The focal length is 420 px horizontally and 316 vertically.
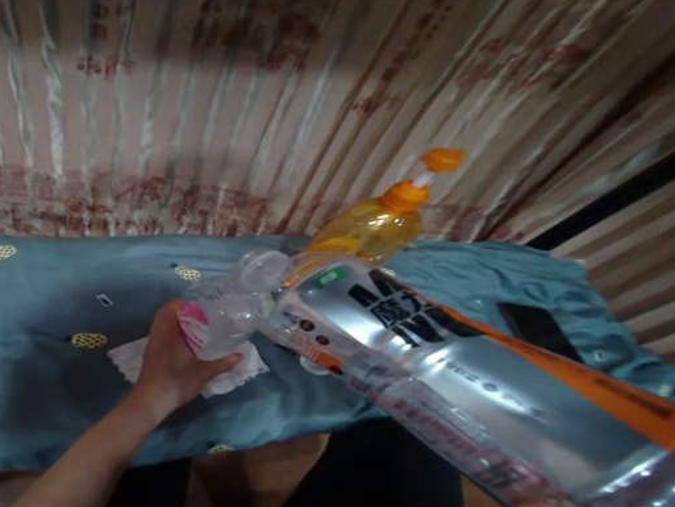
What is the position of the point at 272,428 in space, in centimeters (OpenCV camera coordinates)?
(-5.7, 23.6, 41.7)

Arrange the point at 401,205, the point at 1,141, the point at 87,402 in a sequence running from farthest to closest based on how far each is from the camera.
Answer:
the point at 1,141, the point at 401,205, the point at 87,402

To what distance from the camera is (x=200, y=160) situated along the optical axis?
3.395ft

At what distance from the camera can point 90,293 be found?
444 mm

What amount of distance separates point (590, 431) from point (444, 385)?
0.047 m

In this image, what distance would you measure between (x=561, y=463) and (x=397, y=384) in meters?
0.062

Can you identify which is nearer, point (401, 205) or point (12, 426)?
point (12, 426)

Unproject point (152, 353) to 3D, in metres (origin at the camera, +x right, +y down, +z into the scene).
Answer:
(-0.155, 0.116, 0.341)

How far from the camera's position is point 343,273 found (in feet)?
0.820

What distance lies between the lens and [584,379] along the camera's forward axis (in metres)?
0.212

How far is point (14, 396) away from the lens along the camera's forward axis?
0.309 meters

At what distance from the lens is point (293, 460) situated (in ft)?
2.768

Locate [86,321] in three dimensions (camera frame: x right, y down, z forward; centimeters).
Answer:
(-27.0, 9.7, 41.0)

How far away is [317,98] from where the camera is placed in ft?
3.185

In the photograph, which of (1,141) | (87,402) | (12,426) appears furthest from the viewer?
(1,141)

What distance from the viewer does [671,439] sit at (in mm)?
190

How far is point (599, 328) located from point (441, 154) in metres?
0.544

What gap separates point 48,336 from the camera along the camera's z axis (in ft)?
1.224

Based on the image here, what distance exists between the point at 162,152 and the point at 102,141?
0.482ft

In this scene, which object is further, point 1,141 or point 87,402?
point 1,141

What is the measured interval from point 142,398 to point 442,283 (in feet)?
1.715

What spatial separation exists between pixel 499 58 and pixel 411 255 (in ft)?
2.133
